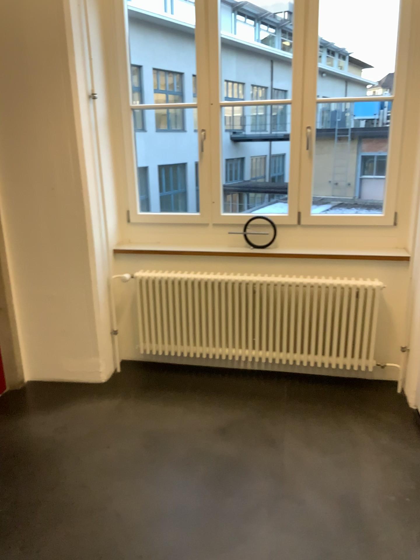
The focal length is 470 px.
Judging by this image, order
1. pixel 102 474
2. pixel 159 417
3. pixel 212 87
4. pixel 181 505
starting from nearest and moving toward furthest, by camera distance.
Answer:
pixel 181 505
pixel 102 474
pixel 159 417
pixel 212 87

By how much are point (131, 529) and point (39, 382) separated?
152 centimetres

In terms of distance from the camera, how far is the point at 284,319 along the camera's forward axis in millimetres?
3123

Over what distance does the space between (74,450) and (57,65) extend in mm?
2166

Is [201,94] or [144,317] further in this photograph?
[144,317]

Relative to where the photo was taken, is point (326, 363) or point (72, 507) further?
point (326, 363)

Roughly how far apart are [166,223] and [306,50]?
4.80 ft

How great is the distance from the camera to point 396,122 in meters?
2.99

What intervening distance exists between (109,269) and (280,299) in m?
1.24

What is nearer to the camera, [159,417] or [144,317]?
[159,417]

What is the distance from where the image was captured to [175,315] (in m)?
3.23

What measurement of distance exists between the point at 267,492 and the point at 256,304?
123cm

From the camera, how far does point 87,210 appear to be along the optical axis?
2.94 meters

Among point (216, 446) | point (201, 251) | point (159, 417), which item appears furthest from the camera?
point (201, 251)

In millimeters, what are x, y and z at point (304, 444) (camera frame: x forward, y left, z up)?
(2559, -518, -929)

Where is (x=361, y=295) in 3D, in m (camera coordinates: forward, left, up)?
(2.99, -0.97, -0.14)

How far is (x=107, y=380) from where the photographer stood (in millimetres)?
3270

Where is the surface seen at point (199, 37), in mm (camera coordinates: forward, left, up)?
(2998, 64, 1512)

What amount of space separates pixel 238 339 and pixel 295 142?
1.36m

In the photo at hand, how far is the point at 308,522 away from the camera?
6.69 ft

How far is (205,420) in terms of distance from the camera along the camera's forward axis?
110 inches

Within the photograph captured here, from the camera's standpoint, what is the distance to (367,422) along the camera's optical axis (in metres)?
2.74

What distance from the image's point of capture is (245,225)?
129 inches
